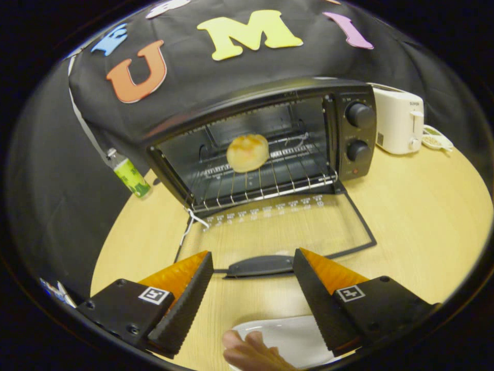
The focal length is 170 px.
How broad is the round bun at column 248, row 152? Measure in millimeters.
I'd say 66 millimeters.

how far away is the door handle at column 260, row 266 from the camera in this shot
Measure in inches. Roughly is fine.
Depth: 6 inches.

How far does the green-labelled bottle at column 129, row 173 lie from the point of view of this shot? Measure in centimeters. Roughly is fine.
Its depth is about 38 centimeters.

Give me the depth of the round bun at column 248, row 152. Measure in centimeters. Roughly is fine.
Estimated at 24 centimeters.

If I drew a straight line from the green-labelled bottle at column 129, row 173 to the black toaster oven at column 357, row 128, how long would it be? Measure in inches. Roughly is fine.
They're about 21 inches apart.

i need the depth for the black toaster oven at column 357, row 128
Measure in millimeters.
Roughly 175 millimeters from the viewpoint.

